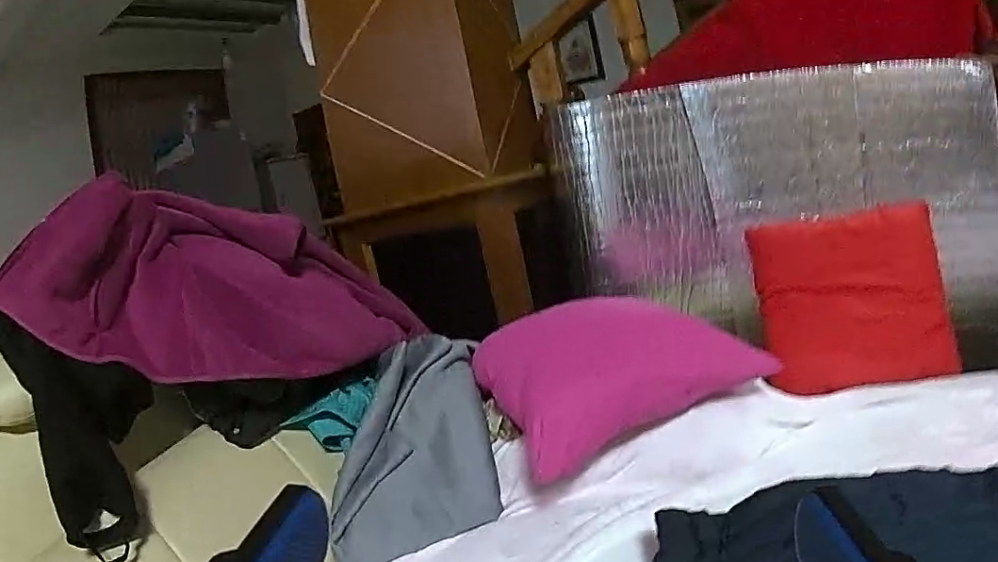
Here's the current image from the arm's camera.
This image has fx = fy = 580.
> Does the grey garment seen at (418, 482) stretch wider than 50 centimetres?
no
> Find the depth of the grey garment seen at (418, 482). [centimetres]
83.6 centimetres
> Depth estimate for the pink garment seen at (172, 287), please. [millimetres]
675 millimetres
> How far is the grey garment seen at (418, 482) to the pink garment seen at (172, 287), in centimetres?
46.2 centimetres
